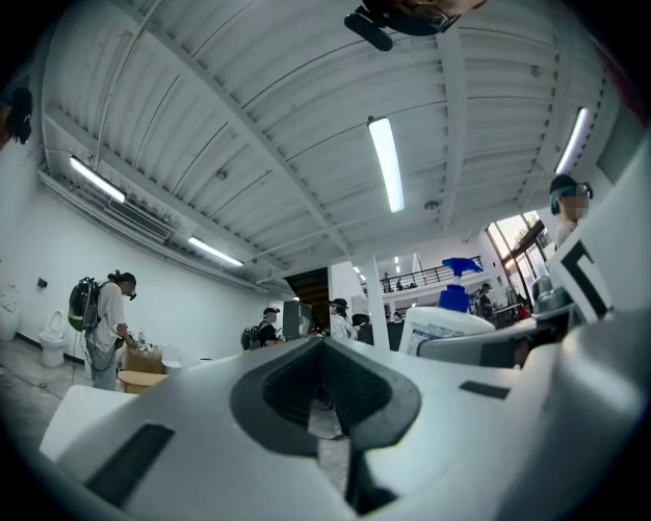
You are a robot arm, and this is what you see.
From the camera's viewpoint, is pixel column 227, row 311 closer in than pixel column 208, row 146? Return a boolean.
False

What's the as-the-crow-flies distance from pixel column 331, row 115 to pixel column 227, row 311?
About 4.34 m.

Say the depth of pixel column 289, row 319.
About 3.35 m.

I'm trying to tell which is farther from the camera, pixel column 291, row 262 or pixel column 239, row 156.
Pixel column 291, row 262.

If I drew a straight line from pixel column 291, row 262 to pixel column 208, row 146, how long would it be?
About 2.76 m.

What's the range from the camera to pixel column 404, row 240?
About 2.70 m.

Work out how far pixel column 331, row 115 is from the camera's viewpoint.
About 1.12 m.

